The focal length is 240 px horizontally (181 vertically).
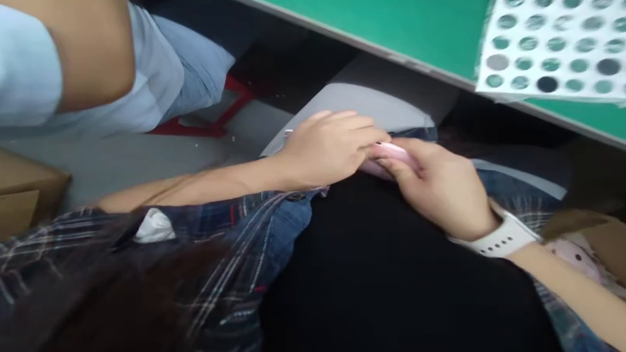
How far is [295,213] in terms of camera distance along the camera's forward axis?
16.5 cm

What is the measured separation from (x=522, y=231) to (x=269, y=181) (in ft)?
0.707

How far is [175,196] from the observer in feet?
0.786

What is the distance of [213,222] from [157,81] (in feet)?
0.995

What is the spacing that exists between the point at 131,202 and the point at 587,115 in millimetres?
411

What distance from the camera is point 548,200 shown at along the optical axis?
0.421 meters

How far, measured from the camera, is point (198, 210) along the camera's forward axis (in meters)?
0.183

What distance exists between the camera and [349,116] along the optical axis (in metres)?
0.243

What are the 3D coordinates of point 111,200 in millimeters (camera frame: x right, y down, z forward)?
(-206, 34, 246)

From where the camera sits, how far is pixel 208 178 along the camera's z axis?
0.256 metres

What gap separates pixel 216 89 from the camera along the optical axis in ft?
1.310

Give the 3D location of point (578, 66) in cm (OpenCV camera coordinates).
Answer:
(20.6, -11.2, 18.6)

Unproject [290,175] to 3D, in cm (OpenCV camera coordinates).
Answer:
(-2.1, -0.1, 23.0)

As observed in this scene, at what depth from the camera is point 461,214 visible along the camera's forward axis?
0.239m

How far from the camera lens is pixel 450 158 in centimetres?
23.7
